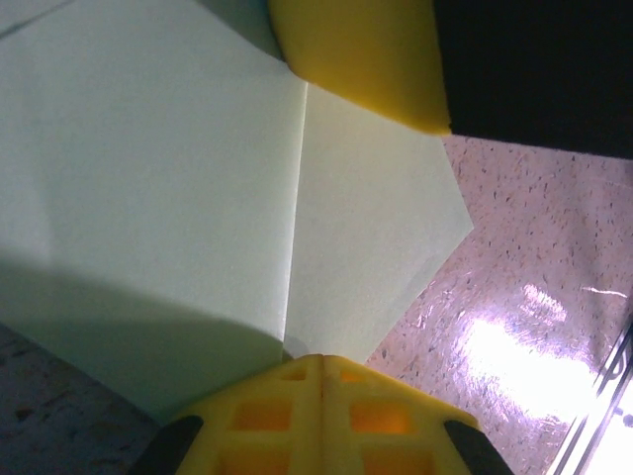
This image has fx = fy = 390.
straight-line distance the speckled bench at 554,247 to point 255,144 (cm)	14.8
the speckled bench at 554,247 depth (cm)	16.6
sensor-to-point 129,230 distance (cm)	6.5
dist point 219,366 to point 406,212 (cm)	6.2
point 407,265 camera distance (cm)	11.0
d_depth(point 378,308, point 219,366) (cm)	2.6
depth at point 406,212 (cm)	10.6
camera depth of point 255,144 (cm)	7.6
